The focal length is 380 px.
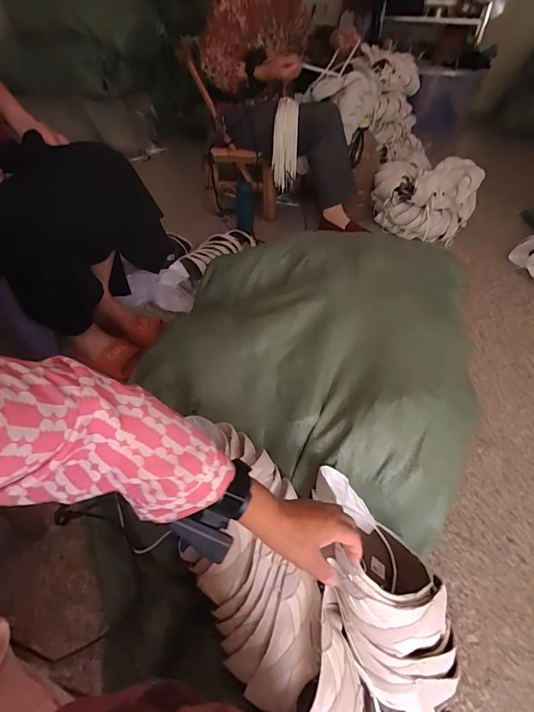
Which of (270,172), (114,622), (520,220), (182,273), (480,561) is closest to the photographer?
(114,622)

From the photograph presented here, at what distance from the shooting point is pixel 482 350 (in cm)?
109.5

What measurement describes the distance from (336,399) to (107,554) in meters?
0.50

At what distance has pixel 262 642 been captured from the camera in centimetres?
49.5

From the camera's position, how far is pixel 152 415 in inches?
12.91

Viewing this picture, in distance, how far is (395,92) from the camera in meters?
1.68

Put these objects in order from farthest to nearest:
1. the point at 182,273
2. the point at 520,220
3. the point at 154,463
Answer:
the point at 520,220, the point at 182,273, the point at 154,463

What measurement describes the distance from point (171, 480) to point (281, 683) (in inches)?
13.79

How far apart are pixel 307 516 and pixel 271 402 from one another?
11.58 inches

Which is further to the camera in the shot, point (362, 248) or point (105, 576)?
point (362, 248)

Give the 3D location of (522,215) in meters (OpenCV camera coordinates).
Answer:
(1.181, -0.649, 1.732)

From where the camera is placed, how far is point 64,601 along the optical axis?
0.65 m

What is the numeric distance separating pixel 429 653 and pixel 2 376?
1.995 ft

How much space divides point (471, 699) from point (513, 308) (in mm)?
1107

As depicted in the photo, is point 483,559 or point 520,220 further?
point 520,220

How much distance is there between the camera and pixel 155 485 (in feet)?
1.11

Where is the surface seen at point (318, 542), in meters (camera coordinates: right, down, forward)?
(0.055, 0.201, 0.406)

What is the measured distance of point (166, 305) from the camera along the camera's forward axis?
3.900 feet

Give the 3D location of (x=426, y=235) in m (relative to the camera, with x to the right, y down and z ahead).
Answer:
(0.634, -0.479, 1.490)

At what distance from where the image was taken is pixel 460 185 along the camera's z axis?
1.40 meters

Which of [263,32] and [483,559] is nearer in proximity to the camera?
[483,559]

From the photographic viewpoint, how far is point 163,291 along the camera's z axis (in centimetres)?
114.9

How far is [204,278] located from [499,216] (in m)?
1.50
